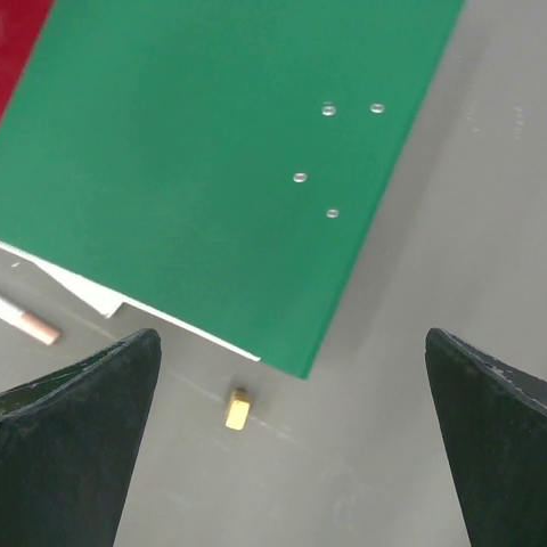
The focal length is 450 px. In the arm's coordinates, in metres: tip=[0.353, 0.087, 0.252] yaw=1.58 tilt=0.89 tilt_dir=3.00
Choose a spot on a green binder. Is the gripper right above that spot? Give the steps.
Green binder: at (195, 153)
Going straight down, the gripper lands at: (251, 307)
Offset right in the image: about -0.040 m
Offset up in the image: about 0.110 m
Image right, in the arm's axes = (cos(yaw), sin(yaw)) = (cos(1.58), sin(1.58)) = (-0.009, 1.000)
Image up, in the arm's axes = (-sin(yaw), cos(yaw)) = (-1.000, -0.009)
Move = offset right * image right + offset up * image up = -0.040 * (-0.009, 1.000) + 0.110 * (-1.000, -0.009) = (-0.110, -0.041) m
Goal = tip + move = (0.353, 0.087) + (-0.110, -0.041) = (0.243, 0.046) m
Length of the move = sqrt((-0.110)^2 + (-0.041)^2) = 0.117 m
Lined up (within 0.02 m)? 0.117 >= 0.02, so no
